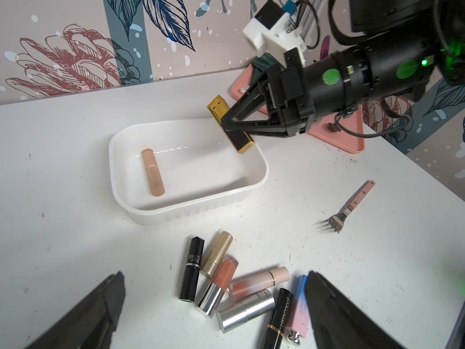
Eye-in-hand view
Question: What is the depth gap between the gripper fingertips and the white storage box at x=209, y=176, along the approach direction only?
Answer: Approximately 0.271m.

Question: Checking alignment with the tan tube at x=153, y=173: does the arm go left or right?
Answer: Left.

Question: How much left-right adjustment before the fingers are lined up with the fork?
Answer: Right: 0.227m.

Question: Find the left/right offset of the white storage box relative to the tips of the gripper.
Answer: Left: 0.010m.

Question: How much reach is still needed along the approach axis to get level with the tan tube at x=153, y=173?
Answer: Approximately 0.238m.

